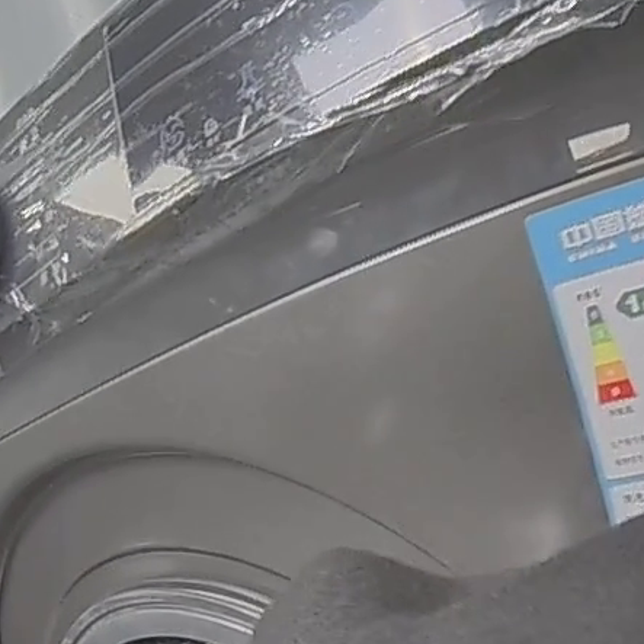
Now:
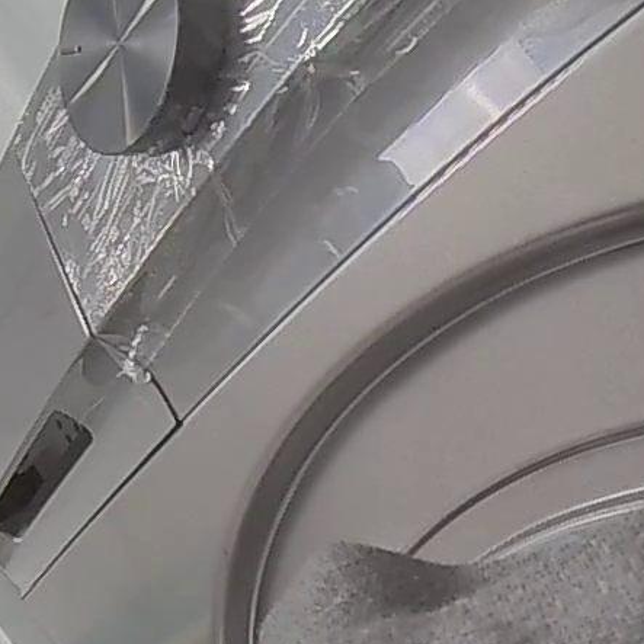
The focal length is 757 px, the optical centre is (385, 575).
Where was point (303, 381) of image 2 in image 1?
[25, 465]
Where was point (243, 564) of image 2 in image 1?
out of view
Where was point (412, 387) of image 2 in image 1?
[81, 487]
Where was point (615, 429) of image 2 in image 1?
[175, 545]
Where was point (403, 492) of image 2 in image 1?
[77, 541]
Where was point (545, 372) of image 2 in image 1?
[142, 504]
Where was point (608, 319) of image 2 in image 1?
[169, 488]
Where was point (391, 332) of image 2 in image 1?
[67, 458]
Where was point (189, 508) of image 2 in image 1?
out of view
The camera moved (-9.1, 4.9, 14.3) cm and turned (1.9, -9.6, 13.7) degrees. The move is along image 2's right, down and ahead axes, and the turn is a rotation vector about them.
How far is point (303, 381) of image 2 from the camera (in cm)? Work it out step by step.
In image 1: (25, 465)
Lens distortion: too large to triangulate
Depth ≈ 20.6 cm
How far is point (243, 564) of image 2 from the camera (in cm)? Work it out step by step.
In image 1: out of view, so can't triangulate
Depth ≈ 27.0 cm
